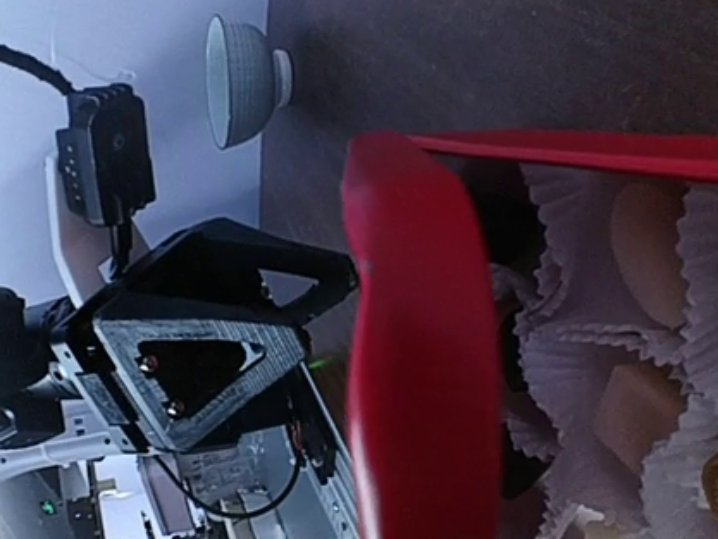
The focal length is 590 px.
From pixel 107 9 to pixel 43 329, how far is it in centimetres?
36.9

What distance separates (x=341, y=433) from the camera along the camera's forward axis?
47.5 centimetres

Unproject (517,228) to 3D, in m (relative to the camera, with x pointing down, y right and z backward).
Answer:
(-0.015, 0.057, -0.204)

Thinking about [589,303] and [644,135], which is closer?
[644,135]

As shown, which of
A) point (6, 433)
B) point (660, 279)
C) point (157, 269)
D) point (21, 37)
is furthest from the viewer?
point (21, 37)

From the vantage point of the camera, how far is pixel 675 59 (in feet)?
0.460

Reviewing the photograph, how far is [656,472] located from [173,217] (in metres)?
0.579

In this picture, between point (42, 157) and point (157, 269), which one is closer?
point (157, 269)

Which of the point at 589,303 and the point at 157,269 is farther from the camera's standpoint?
the point at 157,269

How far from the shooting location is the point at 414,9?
0.266m

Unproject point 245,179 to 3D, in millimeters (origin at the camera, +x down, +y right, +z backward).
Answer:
(-98, -125, -630)

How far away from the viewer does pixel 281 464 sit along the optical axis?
0.740 m

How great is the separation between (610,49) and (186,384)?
194 mm

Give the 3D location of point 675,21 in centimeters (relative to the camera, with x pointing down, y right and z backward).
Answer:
(-6.9, 8.8, -13.7)

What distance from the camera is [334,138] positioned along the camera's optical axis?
387 millimetres

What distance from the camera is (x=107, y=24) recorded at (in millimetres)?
497

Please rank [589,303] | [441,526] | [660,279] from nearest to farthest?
[441,526]
[660,279]
[589,303]

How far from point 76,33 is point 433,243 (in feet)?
1.838

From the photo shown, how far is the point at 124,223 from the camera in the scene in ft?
0.745

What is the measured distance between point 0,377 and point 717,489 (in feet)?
0.950

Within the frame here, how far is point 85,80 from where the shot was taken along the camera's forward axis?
0.521 metres

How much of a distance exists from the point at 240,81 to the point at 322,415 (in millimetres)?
289

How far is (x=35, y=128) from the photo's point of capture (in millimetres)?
522
